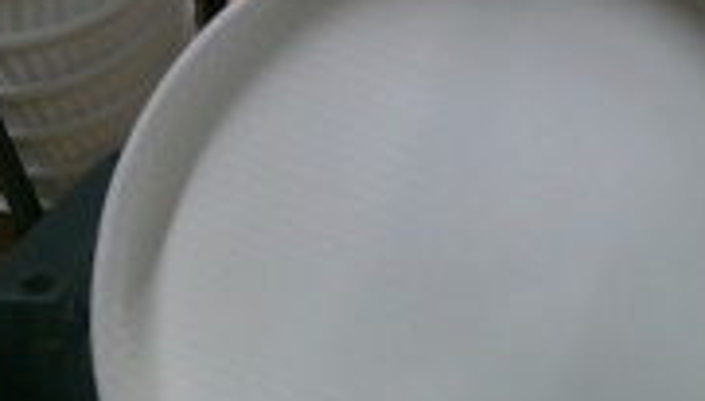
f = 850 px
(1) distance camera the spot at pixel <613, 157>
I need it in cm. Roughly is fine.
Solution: Approximately 7 cm
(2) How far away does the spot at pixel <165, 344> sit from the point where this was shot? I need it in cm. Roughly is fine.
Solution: Approximately 8 cm
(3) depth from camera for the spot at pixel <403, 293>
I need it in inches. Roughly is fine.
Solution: Approximately 3 in
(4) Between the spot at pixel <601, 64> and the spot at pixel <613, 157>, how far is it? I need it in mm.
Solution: Approximately 8 mm
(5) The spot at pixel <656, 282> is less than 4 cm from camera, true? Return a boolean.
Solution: False
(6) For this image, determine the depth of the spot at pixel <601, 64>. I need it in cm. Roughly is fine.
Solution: Approximately 7 cm
